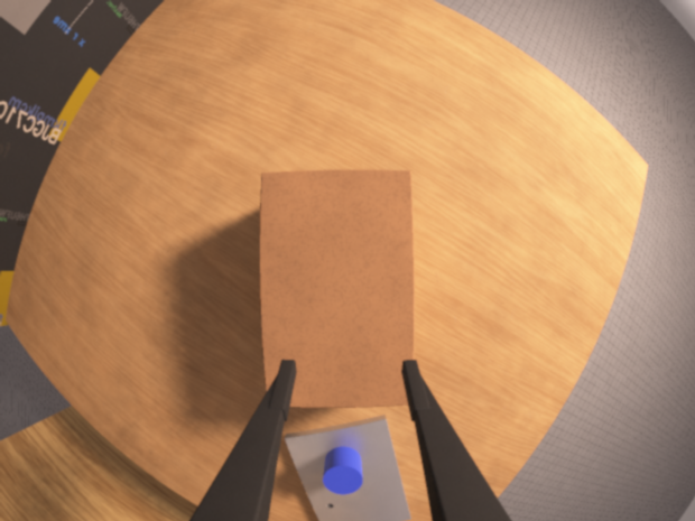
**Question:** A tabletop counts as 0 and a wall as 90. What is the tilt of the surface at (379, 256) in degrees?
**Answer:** Around 0°

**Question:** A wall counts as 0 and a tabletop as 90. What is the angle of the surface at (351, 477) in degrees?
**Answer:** Around 90°

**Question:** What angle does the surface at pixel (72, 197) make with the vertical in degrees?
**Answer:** Around 90°

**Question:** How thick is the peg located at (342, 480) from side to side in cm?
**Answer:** Around 4 cm

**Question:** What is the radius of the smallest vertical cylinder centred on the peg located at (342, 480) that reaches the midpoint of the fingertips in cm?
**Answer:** Around 15 cm

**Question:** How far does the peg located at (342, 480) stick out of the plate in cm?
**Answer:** Around 3 cm

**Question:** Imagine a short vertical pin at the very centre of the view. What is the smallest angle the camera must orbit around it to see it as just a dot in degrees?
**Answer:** Around 2°

